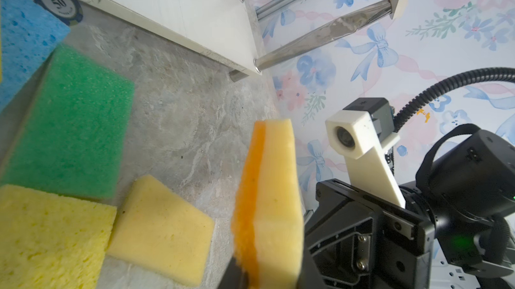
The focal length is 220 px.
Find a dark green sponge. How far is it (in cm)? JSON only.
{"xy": [63, 157], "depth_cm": 16.7}
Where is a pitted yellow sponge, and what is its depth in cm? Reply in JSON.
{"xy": [161, 234], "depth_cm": 22.2}
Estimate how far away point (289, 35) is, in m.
0.83
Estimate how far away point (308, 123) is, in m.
0.78
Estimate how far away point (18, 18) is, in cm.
16.9
